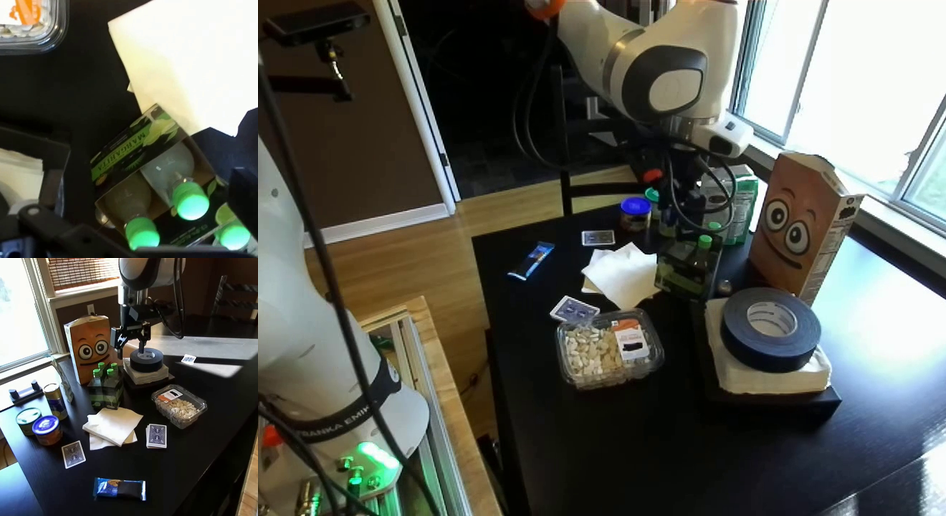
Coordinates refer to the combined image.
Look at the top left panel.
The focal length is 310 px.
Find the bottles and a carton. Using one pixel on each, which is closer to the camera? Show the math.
Bottles: pixel (169, 162), depth ≈ 29.8 cm
Carton: pixel (119, 155), depth ≈ 34.5 cm
Comparison: 29.8 < 34.5
Closer to the camera: bottles
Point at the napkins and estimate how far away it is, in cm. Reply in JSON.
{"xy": [201, 57], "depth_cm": 37.9}
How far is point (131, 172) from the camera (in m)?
0.29
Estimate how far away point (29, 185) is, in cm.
32.0
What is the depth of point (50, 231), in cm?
9.9
